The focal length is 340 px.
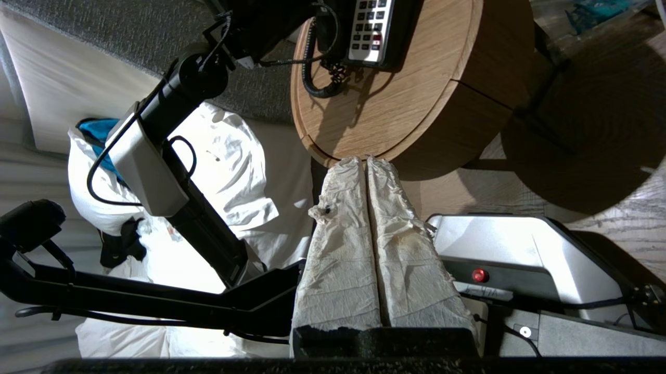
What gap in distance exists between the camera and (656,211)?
2.174 ft

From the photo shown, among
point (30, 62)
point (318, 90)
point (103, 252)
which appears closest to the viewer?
point (318, 90)

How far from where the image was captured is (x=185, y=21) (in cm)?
82.2

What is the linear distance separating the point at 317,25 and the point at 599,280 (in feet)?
2.05

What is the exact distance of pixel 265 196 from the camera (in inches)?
36.53

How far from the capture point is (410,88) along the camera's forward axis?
0.44 meters

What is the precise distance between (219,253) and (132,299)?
0.764ft

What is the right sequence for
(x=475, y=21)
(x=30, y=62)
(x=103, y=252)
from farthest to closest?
(x=103, y=252), (x=30, y=62), (x=475, y=21)

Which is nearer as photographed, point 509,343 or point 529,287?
point 509,343

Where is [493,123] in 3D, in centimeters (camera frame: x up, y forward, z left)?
(9.4, 46.9, -23.1)

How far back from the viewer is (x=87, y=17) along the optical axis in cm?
69.9

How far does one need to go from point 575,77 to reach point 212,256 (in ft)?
3.03

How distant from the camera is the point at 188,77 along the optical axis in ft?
1.40

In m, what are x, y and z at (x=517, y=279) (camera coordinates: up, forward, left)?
(-0.177, 0.646, -0.366)

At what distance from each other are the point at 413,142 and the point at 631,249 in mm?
623

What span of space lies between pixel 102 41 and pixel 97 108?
613 millimetres

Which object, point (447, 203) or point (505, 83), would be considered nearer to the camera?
point (505, 83)

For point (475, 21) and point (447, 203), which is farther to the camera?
point (447, 203)

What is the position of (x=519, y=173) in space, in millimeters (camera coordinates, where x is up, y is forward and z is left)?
(43, 890, -509)

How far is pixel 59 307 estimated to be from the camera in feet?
0.81

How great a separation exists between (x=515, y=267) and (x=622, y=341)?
0.949ft

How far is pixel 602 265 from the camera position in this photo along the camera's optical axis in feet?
1.79

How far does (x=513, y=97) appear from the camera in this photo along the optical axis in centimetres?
46.4
